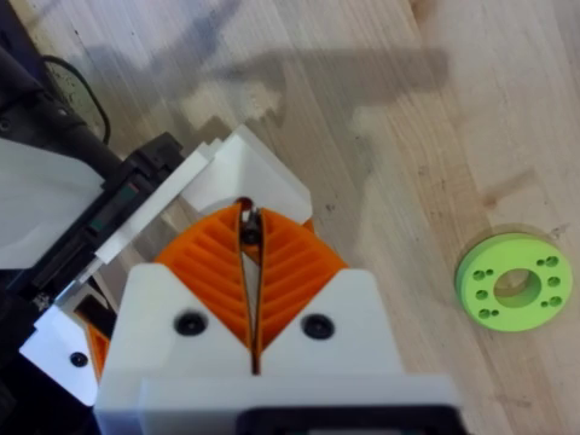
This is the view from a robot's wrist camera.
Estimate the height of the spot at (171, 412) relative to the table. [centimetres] 32.5
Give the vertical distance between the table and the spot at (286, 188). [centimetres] 18.6
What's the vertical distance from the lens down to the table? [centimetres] 38.4
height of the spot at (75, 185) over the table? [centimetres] 21.3
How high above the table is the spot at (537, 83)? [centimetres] 0.0
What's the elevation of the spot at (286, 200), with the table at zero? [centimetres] 18.6
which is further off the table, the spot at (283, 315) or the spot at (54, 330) spot at (283, 315)
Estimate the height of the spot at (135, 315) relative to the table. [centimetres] 30.1
